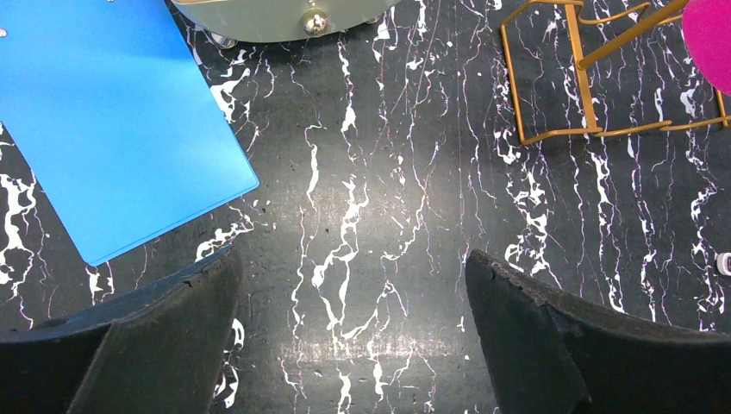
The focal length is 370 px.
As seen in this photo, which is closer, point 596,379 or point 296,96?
point 596,379

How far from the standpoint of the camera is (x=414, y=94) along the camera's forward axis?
1.340ft

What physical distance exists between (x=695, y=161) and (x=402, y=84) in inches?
16.66

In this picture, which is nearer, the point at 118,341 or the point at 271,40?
the point at 118,341

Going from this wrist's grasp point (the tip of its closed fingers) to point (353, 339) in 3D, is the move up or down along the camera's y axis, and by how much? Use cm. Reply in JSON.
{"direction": "down", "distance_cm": 10.8}

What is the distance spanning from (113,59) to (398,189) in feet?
0.949

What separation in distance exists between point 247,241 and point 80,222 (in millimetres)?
139

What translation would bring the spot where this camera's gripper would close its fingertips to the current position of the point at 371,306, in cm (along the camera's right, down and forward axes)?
(1.5, 7.8, 22.1)

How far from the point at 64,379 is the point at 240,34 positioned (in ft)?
1.059

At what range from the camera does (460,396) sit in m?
0.383

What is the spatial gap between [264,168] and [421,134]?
170 mm

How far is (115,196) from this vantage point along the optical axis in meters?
0.323

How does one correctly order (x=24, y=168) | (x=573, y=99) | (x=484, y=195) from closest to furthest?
1. (x=24, y=168)
2. (x=484, y=195)
3. (x=573, y=99)

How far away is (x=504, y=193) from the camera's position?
16.59 inches

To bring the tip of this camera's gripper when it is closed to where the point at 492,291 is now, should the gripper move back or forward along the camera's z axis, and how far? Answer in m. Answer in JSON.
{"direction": "back", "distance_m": 0.030}

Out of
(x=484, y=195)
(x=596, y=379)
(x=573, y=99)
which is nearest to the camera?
(x=596, y=379)

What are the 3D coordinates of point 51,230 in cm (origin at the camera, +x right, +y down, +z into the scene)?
(-26.1, 1.7, 31.2)

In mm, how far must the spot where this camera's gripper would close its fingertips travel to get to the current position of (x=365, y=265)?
228

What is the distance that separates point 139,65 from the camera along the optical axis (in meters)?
0.331

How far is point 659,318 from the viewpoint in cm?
45.4

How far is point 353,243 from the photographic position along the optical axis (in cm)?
37.3

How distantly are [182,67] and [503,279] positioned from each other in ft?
1.136

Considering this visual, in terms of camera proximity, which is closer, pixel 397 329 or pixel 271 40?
pixel 271 40

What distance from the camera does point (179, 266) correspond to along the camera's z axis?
1.094 ft

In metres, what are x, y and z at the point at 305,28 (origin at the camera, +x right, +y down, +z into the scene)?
(-0.047, -0.160, 0.326)

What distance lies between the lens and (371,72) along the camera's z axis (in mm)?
399

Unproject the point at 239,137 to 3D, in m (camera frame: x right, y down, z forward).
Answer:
(-0.115, -0.070, 0.358)
